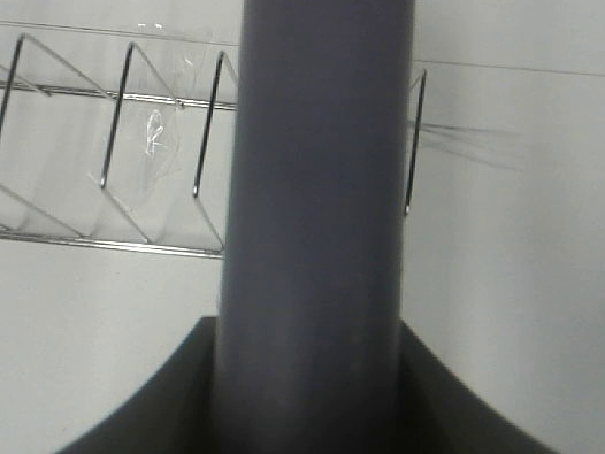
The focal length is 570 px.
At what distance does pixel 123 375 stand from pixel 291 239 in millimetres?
240

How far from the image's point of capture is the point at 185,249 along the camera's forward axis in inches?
12.23

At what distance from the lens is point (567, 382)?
30.3cm

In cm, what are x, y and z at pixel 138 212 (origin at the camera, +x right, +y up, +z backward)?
(-8.9, 0.8, -31.3)

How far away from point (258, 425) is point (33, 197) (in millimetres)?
268

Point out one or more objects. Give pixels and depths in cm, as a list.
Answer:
- grey brush handle (318,204): 9.0 cm

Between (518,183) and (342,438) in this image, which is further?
(518,183)

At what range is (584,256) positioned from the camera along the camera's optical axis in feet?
1.030

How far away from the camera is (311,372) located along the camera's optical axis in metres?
0.088

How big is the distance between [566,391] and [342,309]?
0.848ft

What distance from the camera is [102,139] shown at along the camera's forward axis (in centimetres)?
31.9

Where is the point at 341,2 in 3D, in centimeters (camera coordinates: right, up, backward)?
(0.6, 3.6, -9.2)

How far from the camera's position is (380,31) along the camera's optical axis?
94 mm

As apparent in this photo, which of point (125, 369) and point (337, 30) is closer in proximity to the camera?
point (337, 30)

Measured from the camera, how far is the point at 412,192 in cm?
31.8

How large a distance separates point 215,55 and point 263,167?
256 mm

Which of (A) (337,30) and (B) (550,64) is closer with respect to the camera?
(A) (337,30)

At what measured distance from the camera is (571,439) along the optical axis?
29.9 centimetres
